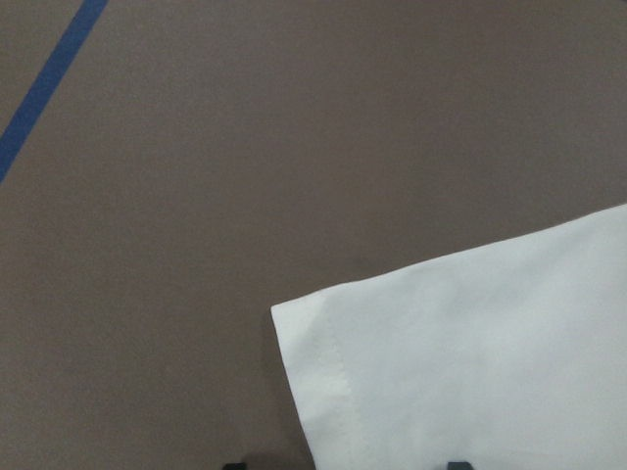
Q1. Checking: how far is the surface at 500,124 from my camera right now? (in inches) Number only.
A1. 7.2

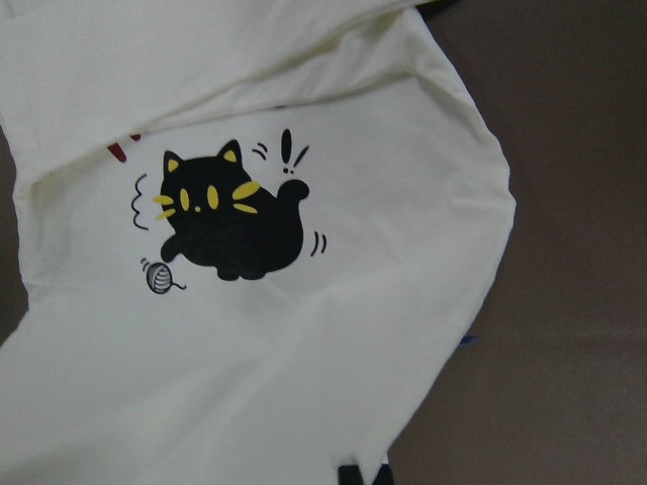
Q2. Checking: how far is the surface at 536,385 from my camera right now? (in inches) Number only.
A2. 13.8

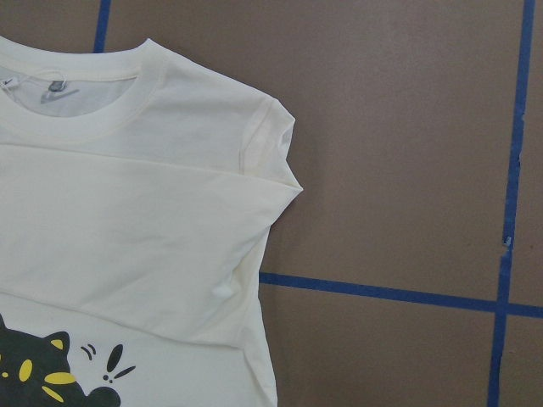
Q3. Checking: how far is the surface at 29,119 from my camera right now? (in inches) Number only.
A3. 14.8

